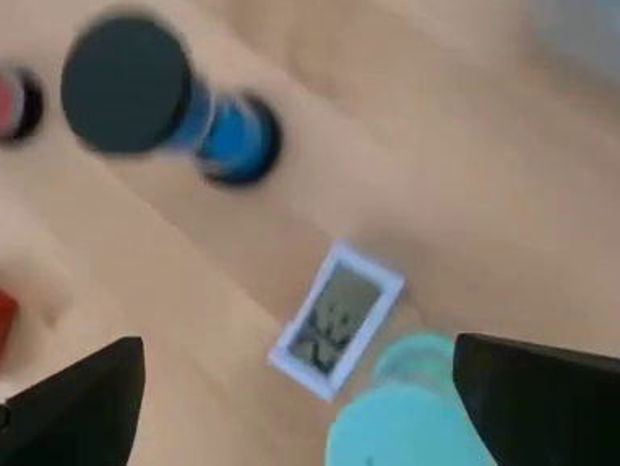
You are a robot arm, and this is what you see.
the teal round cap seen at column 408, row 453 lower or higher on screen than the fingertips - lower
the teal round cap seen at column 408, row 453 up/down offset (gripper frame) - 3.9 cm down
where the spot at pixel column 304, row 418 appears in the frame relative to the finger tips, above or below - below
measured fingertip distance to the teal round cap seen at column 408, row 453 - 5.2 cm
